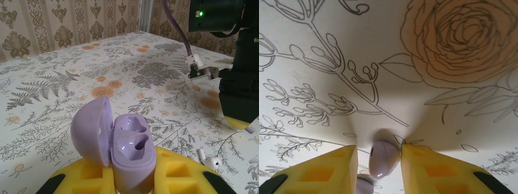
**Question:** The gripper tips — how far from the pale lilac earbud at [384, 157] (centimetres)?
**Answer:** 0.7 cm

